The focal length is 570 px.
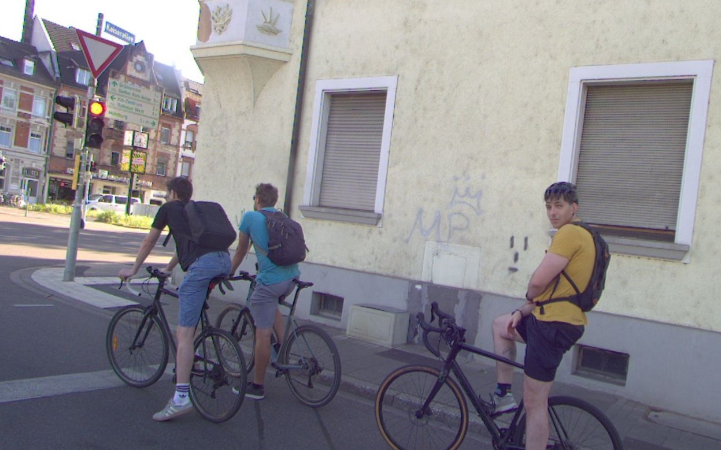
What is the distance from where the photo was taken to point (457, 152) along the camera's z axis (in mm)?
7514

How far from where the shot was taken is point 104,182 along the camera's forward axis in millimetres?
60287

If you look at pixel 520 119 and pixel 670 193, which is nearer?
pixel 670 193

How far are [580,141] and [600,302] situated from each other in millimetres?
3785

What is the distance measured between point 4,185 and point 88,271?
5076cm

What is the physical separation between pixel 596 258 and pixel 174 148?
6948cm

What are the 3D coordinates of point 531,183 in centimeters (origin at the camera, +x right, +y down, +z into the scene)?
(210, -49, 687)

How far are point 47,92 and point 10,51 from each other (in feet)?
16.4

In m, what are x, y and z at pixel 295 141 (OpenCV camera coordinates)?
(-0.99, -1.25, 9.10)

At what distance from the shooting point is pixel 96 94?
6056 cm

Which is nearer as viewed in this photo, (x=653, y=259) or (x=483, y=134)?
(x=653, y=259)

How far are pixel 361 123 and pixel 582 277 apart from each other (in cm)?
577

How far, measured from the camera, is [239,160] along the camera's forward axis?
10.1 meters

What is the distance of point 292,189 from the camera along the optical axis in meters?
9.12

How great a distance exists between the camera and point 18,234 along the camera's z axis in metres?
19.9

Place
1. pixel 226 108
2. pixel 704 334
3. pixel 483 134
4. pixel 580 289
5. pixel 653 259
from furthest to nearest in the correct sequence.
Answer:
1. pixel 226 108
2. pixel 483 134
3. pixel 653 259
4. pixel 704 334
5. pixel 580 289

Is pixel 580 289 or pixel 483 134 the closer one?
pixel 580 289

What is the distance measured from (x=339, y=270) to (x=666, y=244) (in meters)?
4.49

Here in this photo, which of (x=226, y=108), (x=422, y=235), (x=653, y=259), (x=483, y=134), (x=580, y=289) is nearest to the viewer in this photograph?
(x=580, y=289)

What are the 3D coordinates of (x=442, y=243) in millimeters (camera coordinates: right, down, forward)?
(1102, 239, 7552)

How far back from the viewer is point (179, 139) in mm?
68912

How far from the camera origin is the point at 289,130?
9381 mm

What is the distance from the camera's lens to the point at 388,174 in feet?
26.7
